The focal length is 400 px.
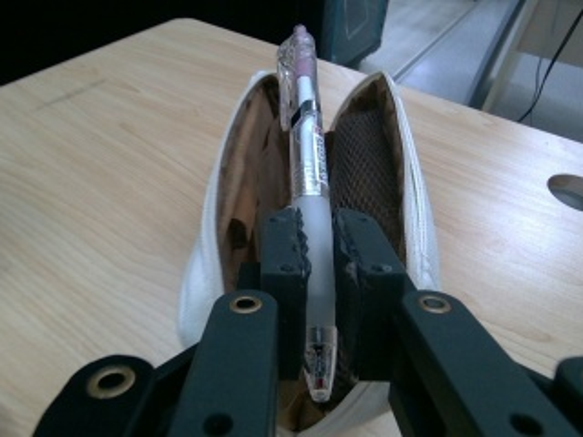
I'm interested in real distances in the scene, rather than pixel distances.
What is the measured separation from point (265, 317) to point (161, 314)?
197 mm

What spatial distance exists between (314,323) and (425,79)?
2007 mm

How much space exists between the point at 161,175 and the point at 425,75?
1.857 meters

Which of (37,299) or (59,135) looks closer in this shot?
(37,299)

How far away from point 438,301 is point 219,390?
4.2 cm

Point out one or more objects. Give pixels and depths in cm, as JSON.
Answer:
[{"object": "translucent pink-capped pen", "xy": [308, 172], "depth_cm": 11.1}, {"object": "open white fabric pencil case", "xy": [203, 274], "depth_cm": 14.2}]

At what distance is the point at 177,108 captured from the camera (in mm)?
406

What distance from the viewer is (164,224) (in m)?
0.294

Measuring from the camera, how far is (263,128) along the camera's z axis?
26.2 cm

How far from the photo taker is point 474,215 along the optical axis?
0.314 meters

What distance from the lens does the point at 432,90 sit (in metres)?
1.798

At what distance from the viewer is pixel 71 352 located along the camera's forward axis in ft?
0.731

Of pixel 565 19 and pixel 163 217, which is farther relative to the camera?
pixel 565 19

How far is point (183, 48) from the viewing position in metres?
0.508

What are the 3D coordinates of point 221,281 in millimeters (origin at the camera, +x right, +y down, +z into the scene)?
(-25, 22, 141)

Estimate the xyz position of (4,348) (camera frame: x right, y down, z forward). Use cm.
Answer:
(-16.5, 7.5, 22.2)

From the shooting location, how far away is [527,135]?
39.7 centimetres

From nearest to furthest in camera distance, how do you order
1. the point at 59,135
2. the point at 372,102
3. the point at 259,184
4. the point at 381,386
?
the point at 381,386, the point at 259,184, the point at 372,102, the point at 59,135
